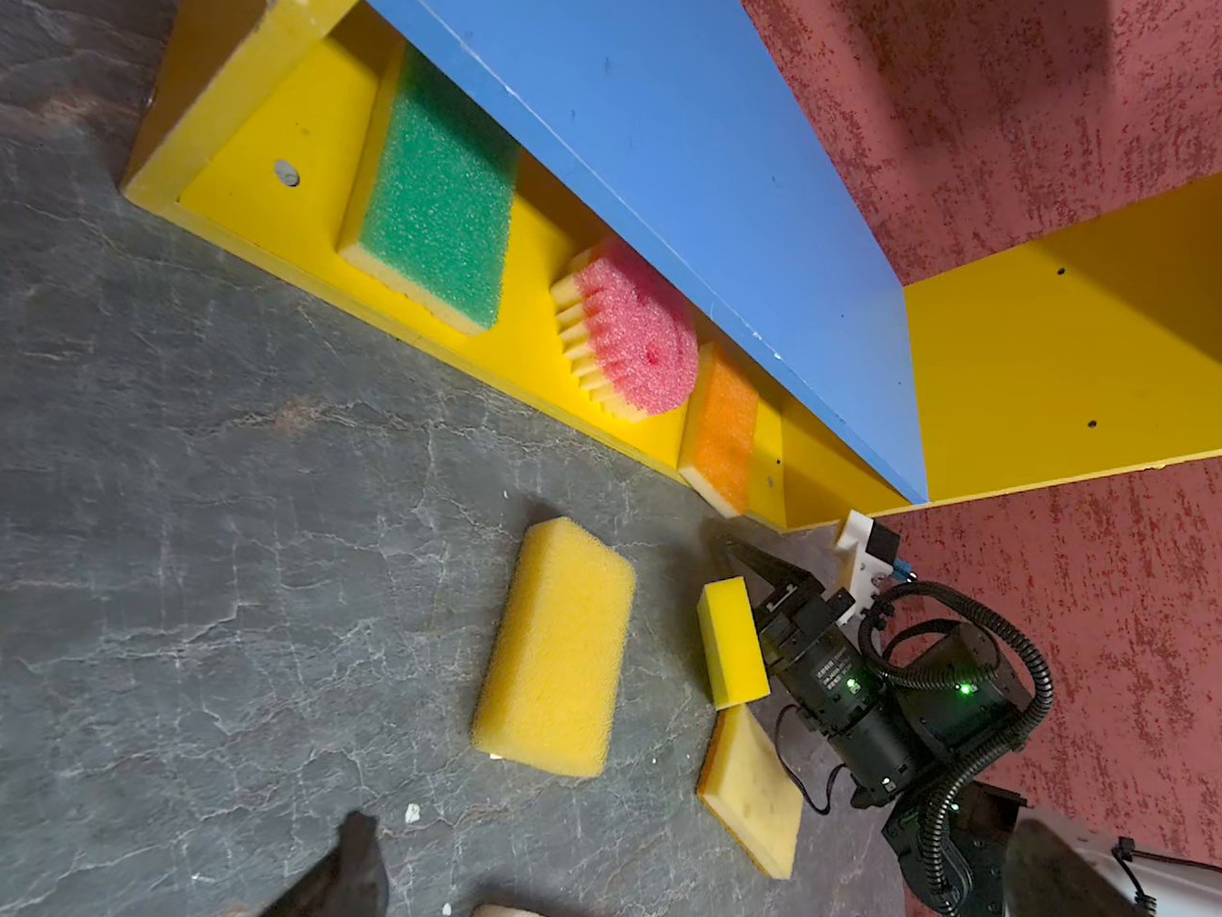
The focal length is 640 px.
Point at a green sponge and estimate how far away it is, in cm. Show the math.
Position in the image: (428, 224)
Endpoints: (358, 170), (510, 208)
Apparent span = sqrt((510 - 358)^2 + (208 - 170)^2) = 157 px
Physical span: about 7.3 cm
Depth = focal length * physical span / apparent span = 640 * 7.3 / 157 = 29.8 cm
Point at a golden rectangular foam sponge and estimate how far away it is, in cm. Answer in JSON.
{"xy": [731, 644], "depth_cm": 43.3}
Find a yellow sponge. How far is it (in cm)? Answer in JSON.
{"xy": [554, 667], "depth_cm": 31.9}
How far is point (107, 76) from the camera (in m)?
0.227
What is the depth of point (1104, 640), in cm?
73.9
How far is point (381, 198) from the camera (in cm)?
27.4
